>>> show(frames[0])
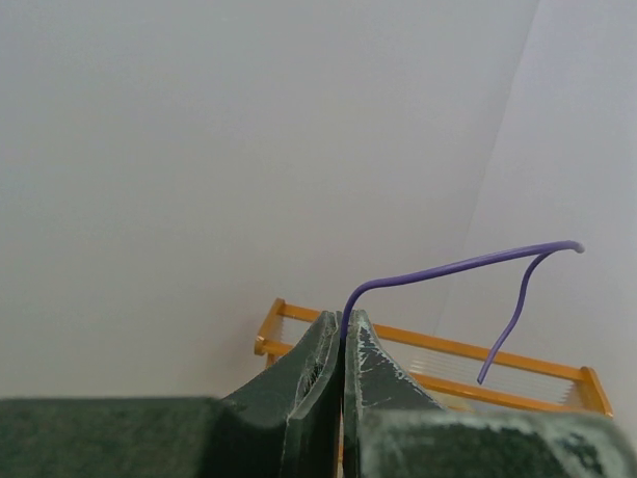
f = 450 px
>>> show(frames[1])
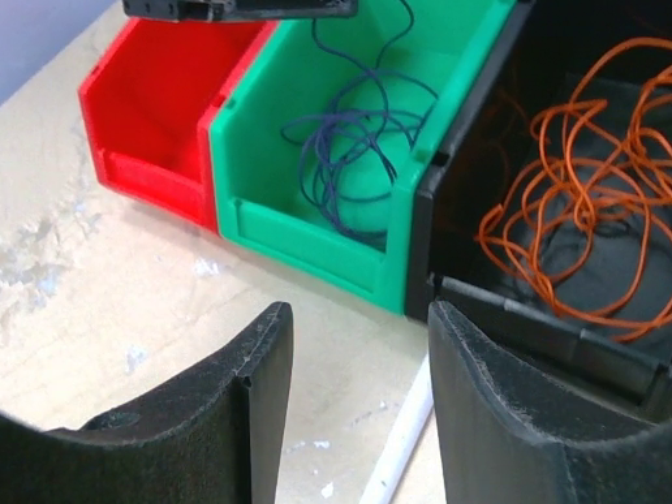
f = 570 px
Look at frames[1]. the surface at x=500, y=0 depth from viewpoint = 254 millimeters
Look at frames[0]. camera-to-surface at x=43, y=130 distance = 522 millimeters
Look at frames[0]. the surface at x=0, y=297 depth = 583 millimeters
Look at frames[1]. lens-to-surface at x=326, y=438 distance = 283 millimeters
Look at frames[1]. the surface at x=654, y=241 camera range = 255 millimeters
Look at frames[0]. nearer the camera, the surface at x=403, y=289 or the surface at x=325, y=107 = the surface at x=325, y=107
